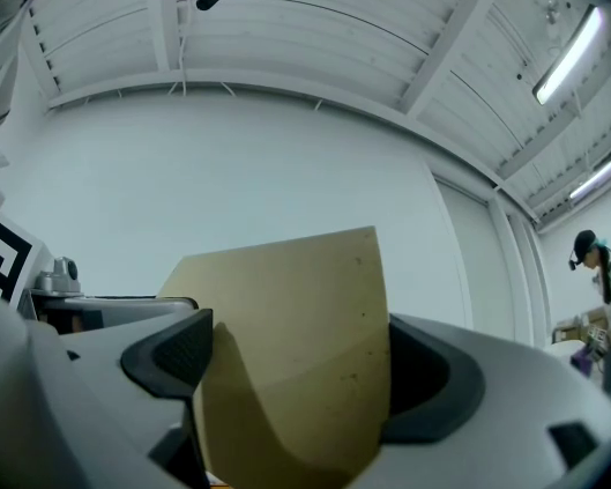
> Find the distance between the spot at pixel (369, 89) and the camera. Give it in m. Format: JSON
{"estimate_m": 1.029}
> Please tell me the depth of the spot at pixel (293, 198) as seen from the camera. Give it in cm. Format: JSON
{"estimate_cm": 73.5}
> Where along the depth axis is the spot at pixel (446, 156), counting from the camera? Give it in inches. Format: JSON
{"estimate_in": 56.6}
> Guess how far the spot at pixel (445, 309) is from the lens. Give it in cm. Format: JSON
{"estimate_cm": 73.7}
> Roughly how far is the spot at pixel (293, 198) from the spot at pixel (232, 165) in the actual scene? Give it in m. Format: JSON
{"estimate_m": 0.332}
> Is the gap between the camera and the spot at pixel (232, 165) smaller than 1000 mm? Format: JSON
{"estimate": true}
